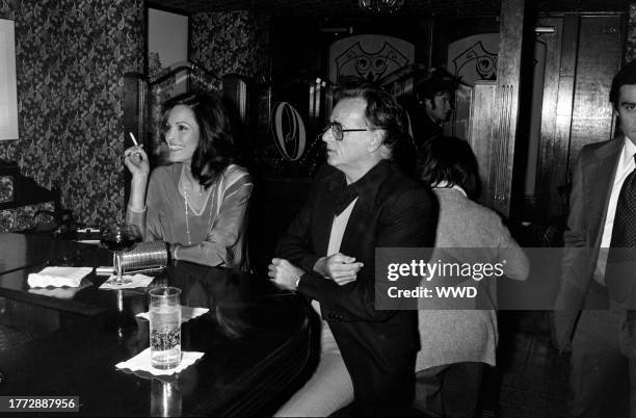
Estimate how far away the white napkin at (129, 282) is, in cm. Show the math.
Endpoints: (102, 283), (153, 280)
Real size ≈ 17.0 cm
Size in pixels = √((153 − 102)² + (283 − 280)²) = 51 px
Focal length ≈ 600 px
Distance = focal length × real size ÷ size in pixels = 600 × 17.0 ÷ 51 = 200.0 cm
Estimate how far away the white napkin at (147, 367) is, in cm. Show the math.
Endpoints: (115, 367), (204, 353)
Real size ≈ 21.1 cm
Size in pixels = √((204 − 115)² + (367 − 353)²) = 90 px
Distance = focal length × real size ÷ size in pixels = 600 × 21.1 ÷ 90 = 140.7 cm
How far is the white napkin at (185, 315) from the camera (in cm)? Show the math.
Endpoints: (137, 317), (207, 308)
Real size ≈ 20.4 cm
Size in pixels = √((207 − 137)² + (317 − 308)²) = 71 px
Distance = focal length × real size ÷ size in pixels = 600 × 20.4 ÷ 71 = 172.4 cm
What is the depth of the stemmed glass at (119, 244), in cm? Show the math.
Endpoints: (113, 223), (130, 281)
Real size ≈ 20.2 cm
Size in pixels = √((130 − 113)² + (281 − 223)²) = 60 px
Distance = focal length × real size ÷ size in pixels = 600 × 20.2 ÷ 60 = 202.0 cm
